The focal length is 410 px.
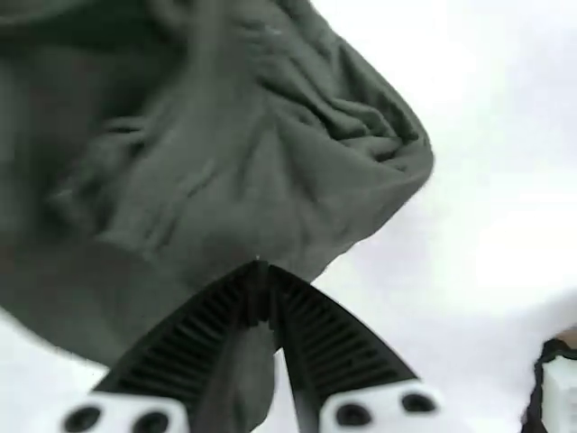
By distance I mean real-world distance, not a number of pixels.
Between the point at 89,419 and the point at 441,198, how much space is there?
0.14 metres

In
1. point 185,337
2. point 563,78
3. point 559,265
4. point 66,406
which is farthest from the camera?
point 559,265

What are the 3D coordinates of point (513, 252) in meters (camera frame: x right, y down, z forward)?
(0.098, 0.016, 0.179)

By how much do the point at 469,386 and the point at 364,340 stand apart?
0.16m

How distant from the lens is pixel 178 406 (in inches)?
2.89

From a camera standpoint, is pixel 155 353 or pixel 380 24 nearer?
pixel 155 353

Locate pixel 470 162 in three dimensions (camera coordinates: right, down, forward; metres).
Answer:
(0.071, -0.021, 0.160)

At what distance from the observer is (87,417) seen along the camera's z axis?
0.07 meters

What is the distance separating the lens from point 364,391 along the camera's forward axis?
78 mm

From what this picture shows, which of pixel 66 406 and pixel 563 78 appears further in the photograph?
pixel 563 78

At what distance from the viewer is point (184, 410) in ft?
0.24

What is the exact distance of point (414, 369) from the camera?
21.2 centimetres

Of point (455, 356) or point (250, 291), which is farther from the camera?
point (455, 356)

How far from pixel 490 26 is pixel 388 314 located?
12.6cm

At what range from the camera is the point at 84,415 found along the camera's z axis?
0.07 metres

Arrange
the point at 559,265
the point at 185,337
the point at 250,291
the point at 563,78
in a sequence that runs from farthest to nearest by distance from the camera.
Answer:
1. the point at 559,265
2. the point at 563,78
3. the point at 250,291
4. the point at 185,337

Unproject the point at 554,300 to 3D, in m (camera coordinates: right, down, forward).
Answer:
(0.124, 0.039, 0.190)

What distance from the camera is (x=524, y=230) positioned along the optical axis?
0.570 feet

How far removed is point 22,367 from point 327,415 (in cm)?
20.6

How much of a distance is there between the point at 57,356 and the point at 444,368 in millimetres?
198

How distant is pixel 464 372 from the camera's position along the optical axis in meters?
0.21

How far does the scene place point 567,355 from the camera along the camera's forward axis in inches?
7.96

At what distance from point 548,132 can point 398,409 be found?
131 mm
